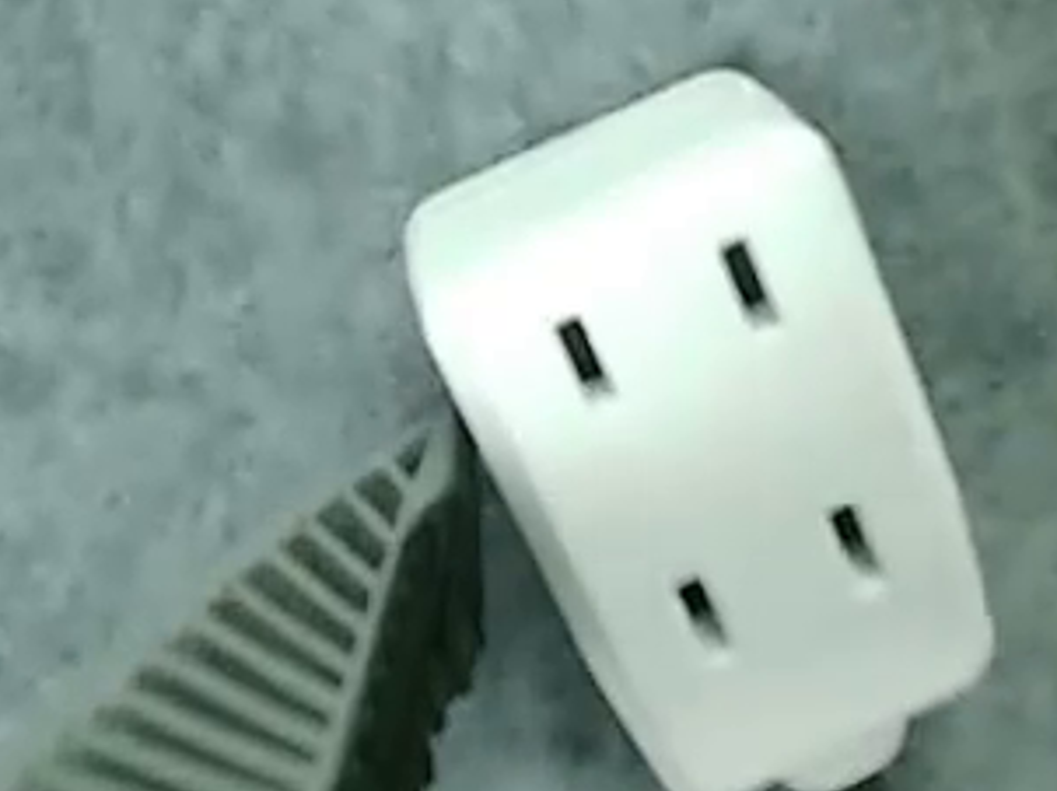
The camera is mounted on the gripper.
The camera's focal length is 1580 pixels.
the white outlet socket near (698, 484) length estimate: 0.054m
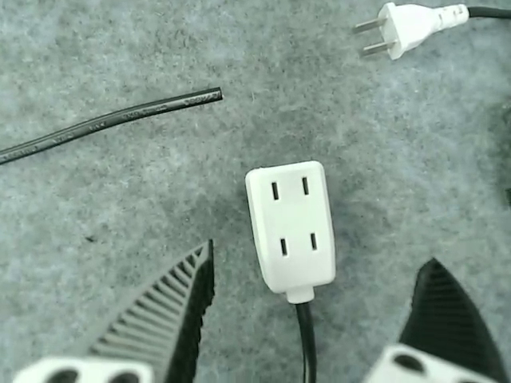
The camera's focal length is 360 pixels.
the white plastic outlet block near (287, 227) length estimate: 0.056m
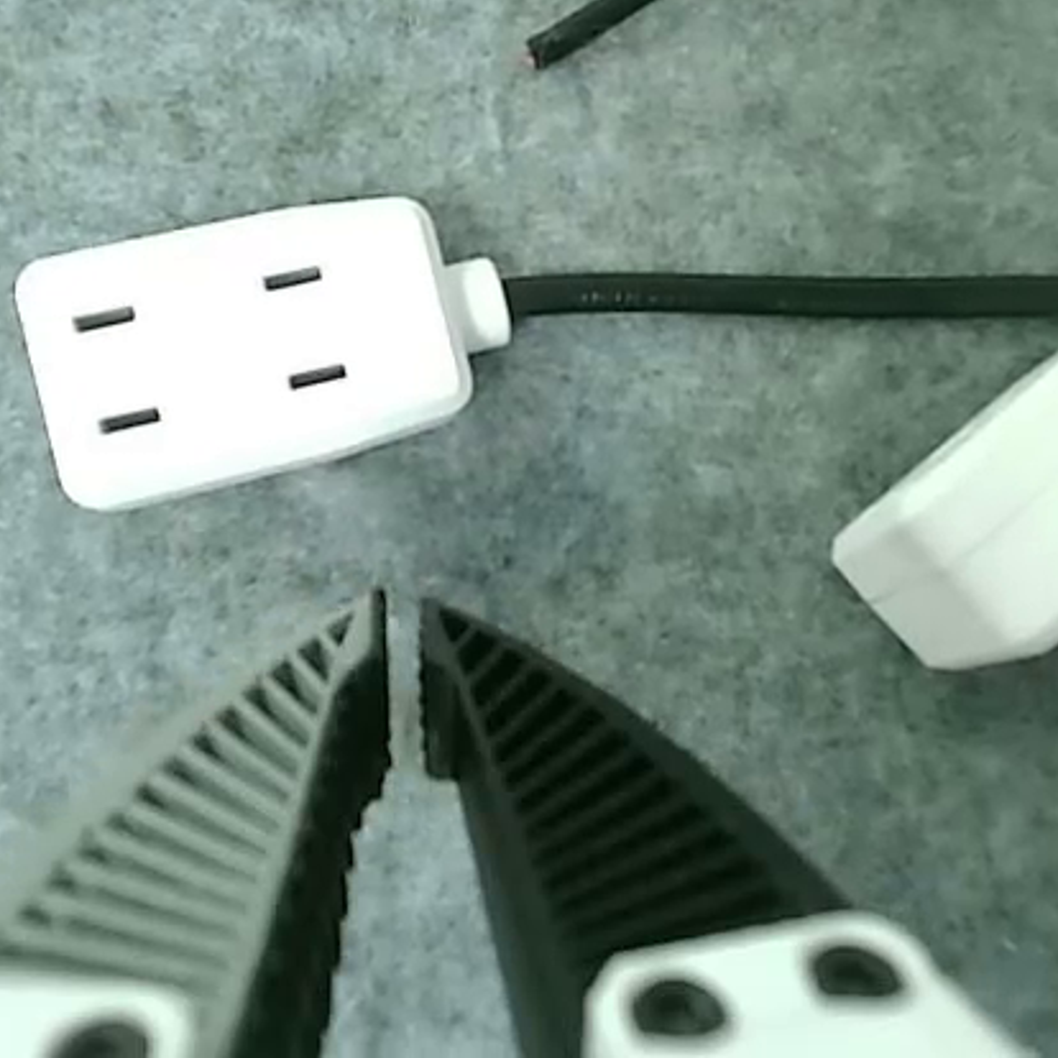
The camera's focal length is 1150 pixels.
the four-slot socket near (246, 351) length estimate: 0.056m
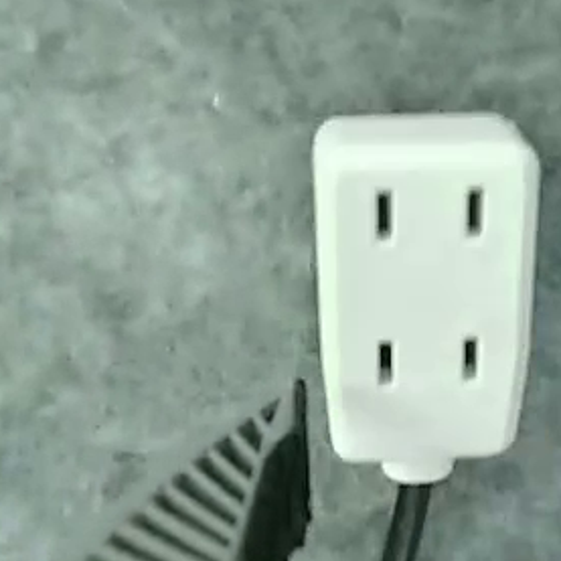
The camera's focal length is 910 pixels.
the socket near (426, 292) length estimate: 0.054m
